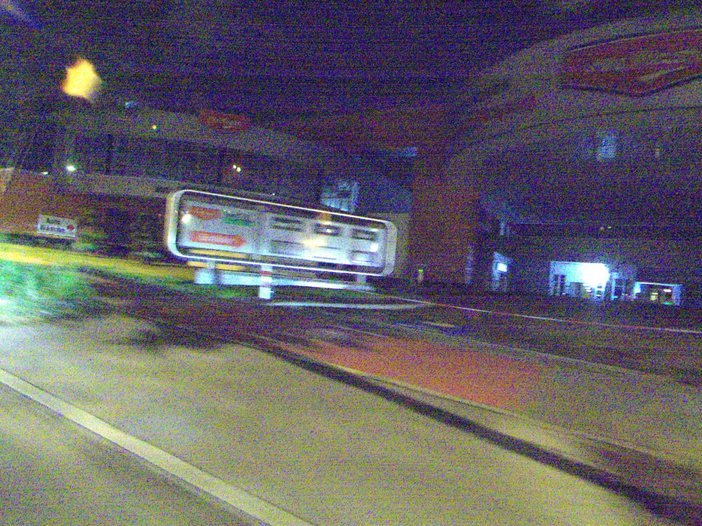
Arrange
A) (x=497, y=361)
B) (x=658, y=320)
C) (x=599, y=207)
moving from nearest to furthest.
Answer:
1. (x=497, y=361)
2. (x=658, y=320)
3. (x=599, y=207)

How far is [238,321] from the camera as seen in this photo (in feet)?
28.5

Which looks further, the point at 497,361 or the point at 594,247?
the point at 594,247

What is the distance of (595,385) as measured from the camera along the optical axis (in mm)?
6059

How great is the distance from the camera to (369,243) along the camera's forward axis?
1692 centimetres

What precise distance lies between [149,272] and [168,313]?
8642 millimetres

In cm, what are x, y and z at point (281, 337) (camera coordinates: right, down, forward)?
(-119, 123, 752)

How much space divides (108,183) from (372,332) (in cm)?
3493

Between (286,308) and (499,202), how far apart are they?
42331 millimetres

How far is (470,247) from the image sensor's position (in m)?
41.7

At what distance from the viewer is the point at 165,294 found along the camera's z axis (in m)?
11.8

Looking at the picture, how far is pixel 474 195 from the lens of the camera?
41728mm

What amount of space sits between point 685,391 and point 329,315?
722 centimetres

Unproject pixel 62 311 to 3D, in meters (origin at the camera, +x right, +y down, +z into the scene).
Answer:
(-5.00, 0.81, 7.86)

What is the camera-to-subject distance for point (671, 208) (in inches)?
1699

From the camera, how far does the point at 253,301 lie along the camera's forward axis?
12061 mm

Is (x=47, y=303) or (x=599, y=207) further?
(x=599, y=207)

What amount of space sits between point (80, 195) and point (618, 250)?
54.5 metres

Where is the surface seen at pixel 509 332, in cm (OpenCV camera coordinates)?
(393, 167, 1049)

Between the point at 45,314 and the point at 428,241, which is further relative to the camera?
the point at 428,241

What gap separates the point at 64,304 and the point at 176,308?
202cm

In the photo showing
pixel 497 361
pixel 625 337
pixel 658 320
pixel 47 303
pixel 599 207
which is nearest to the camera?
pixel 497 361

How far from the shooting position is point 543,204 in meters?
47.3
